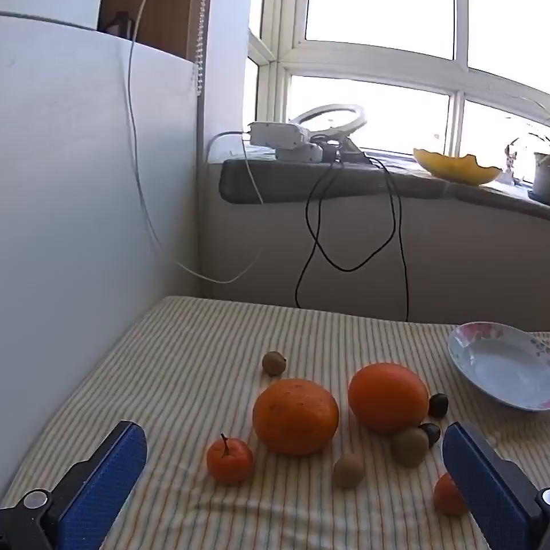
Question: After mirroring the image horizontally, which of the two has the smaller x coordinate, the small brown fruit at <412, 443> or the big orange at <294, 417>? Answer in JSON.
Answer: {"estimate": "the small brown fruit"}

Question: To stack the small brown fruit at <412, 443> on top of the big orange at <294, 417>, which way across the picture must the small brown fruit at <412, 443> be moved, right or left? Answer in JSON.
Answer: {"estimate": "left"}

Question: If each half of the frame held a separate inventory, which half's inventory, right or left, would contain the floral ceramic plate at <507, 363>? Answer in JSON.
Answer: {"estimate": "right"}

